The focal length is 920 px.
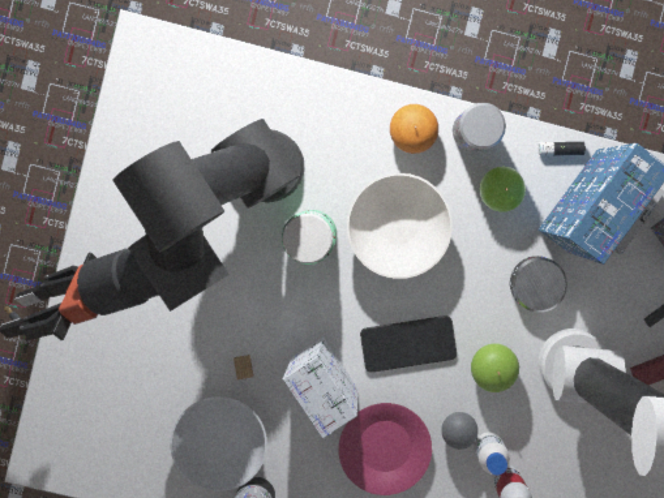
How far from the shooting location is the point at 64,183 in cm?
220.6

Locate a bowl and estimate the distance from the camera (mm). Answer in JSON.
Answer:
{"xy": [399, 226], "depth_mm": 1417}

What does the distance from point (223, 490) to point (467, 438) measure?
1.228 ft

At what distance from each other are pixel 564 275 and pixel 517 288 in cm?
7.5

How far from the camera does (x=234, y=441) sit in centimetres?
145.0

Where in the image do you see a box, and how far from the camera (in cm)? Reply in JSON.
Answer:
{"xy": [605, 201], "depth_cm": 119.3}

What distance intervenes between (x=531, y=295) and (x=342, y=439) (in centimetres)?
36.5

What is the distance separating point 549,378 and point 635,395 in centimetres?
37.5

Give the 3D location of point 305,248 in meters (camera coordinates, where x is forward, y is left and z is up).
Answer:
(1.304, 0.036, 0.001)

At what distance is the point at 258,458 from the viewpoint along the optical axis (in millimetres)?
1423

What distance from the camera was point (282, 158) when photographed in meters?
1.231

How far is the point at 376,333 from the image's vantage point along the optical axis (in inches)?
56.13

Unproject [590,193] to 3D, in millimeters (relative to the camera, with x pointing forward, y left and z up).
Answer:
(1245, -356, 76)

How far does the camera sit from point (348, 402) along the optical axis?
1284 mm

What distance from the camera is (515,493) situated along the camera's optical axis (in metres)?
1.329

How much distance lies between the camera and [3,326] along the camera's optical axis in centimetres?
124.7
